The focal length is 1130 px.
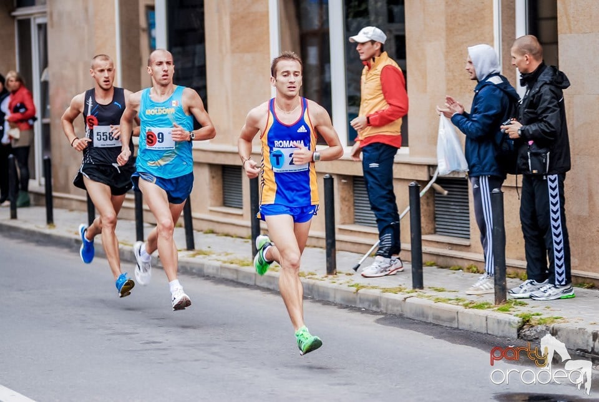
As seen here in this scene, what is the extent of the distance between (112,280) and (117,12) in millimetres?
6633

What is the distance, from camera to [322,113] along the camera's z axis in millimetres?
8102

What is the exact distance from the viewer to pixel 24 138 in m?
18.2

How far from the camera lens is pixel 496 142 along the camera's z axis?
9.56 metres

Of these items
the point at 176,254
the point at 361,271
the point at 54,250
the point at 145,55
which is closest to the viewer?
the point at 176,254

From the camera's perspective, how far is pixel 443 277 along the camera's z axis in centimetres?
1061

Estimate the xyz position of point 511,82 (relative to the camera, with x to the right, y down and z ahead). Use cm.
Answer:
(202, -113, 1074)

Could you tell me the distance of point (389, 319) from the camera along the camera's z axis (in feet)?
30.8

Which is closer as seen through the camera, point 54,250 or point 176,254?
point 176,254

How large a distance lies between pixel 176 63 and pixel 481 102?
23.9ft

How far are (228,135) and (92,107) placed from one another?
14.2ft

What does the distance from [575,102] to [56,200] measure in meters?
10.9

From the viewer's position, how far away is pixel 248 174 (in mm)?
7898

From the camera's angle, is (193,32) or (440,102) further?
(193,32)

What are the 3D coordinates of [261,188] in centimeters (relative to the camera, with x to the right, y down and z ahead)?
(-27, -9, 812)

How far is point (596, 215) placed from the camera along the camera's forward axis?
972 centimetres

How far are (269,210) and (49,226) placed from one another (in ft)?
27.1

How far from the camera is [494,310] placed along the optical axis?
876cm

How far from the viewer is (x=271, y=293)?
10852mm

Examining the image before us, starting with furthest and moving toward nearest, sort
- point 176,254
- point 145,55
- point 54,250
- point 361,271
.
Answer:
1. point 145,55
2. point 54,250
3. point 361,271
4. point 176,254

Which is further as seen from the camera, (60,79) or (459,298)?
(60,79)

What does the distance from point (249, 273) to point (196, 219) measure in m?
3.91

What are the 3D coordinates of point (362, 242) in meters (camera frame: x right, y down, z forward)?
(0.69, 0.45, 12.33)
